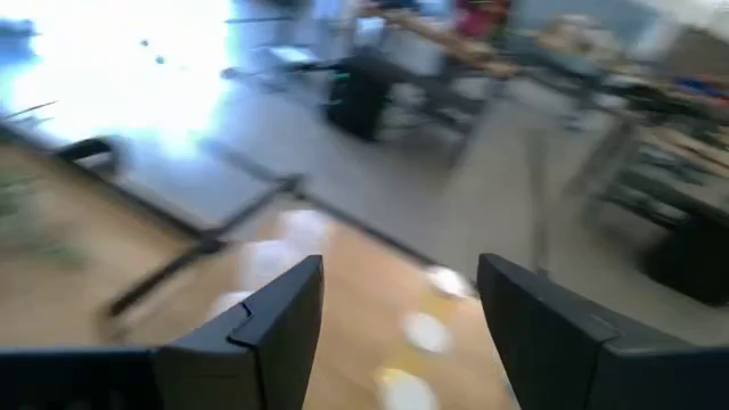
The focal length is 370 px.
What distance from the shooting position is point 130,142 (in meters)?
1.998

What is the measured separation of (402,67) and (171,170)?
170.3 centimetres

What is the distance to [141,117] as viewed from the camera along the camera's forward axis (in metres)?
2.212

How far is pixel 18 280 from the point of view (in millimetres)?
367

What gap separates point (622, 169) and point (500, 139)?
48.09 inches

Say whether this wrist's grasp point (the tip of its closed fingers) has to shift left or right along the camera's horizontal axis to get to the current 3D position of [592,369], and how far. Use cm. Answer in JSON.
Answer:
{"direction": "right", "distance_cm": 2.6}

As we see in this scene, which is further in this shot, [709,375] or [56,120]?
[56,120]

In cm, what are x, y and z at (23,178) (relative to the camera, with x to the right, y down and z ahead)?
(-44.3, -3.5, 46.4)

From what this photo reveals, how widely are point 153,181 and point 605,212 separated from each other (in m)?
3.321

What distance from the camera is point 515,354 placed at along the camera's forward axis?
8.5 cm

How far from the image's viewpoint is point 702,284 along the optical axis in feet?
8.226

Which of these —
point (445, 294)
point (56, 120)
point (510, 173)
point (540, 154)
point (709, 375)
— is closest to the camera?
point (709, 375)

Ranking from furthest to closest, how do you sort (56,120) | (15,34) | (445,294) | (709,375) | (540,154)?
(540,154) > (15,34) > (56,120) > (445,294) > (709,375)

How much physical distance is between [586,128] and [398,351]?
155.14 inches

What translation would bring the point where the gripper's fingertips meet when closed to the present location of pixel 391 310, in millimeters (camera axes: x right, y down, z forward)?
(6, 69, 200)

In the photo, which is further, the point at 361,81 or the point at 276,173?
the point at 361,81

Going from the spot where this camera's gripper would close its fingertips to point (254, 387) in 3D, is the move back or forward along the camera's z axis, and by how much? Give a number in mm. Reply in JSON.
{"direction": "back", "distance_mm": 52}

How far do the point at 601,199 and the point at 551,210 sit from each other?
427 millimetres

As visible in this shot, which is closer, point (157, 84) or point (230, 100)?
point (157, 84)

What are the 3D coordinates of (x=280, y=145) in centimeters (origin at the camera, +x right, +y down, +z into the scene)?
(-60.7, -40.3, 246.6)

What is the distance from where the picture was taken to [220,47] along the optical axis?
3138 mm

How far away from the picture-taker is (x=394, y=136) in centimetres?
315.8

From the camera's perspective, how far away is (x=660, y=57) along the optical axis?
3237mm

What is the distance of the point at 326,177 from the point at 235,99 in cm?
106.1

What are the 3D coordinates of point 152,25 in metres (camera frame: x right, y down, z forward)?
(-1.664, -1.361, 2.766)

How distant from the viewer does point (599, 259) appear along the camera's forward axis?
2560 mm

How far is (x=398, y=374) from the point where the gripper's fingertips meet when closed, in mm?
187
